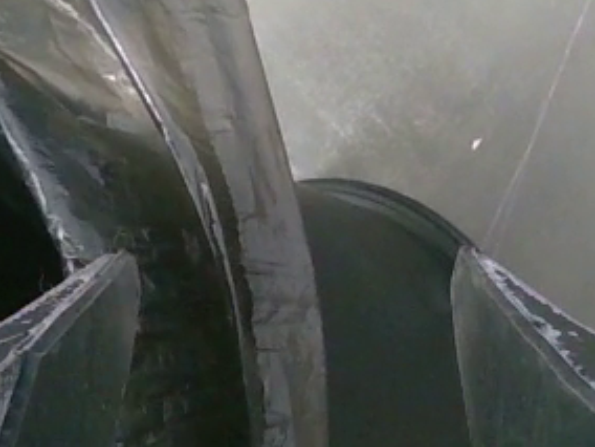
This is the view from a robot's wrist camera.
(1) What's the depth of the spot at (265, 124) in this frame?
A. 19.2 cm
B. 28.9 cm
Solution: A. 19.2 cm
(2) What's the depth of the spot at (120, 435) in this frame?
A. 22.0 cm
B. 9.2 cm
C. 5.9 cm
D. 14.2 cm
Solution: D. 14.2 cm
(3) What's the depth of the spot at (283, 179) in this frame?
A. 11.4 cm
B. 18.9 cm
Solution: B. 18.9 cm
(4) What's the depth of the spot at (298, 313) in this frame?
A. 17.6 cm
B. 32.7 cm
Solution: A. 17.6 cm
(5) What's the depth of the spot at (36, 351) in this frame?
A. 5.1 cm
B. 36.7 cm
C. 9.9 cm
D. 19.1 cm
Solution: C. 9.9 cm
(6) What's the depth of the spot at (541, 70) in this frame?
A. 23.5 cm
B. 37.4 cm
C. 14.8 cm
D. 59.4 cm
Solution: B. 37.4 cm
